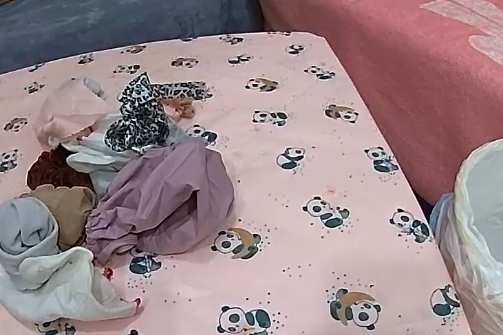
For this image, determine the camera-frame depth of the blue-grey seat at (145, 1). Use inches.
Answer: 29.1
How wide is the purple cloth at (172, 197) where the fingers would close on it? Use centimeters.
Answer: 7.5
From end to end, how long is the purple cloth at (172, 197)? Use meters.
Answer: 0.113
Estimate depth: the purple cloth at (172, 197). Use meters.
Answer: 0.272
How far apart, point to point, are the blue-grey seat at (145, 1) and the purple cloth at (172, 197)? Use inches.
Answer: 25.2
